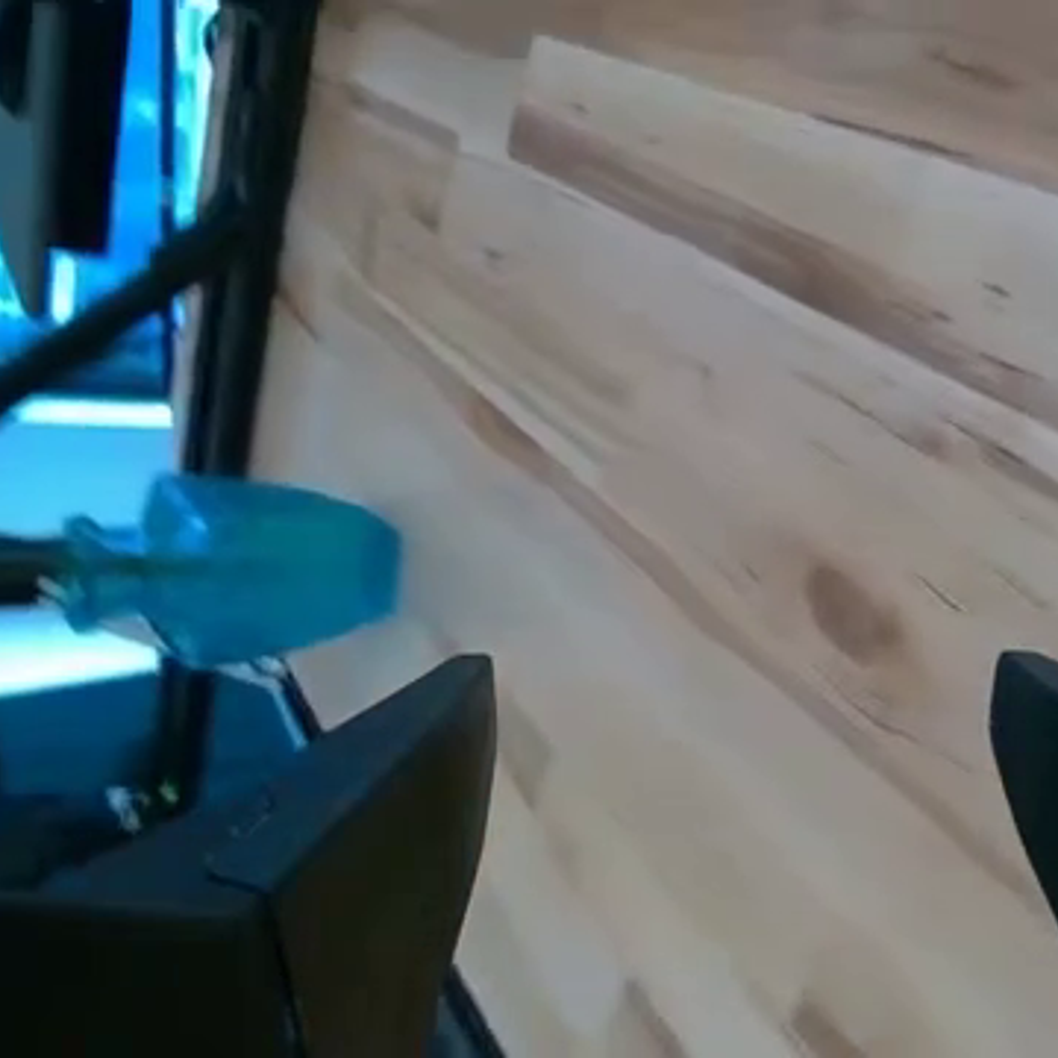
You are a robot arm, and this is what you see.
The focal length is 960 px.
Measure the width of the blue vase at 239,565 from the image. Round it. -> roughly 0.08 m
